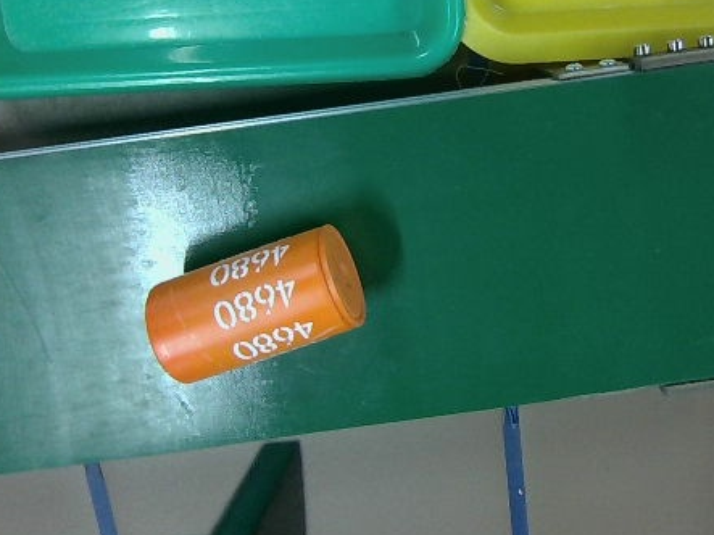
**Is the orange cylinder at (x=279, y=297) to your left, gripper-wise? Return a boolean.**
true

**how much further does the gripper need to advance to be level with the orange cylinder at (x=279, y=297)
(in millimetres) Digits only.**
146

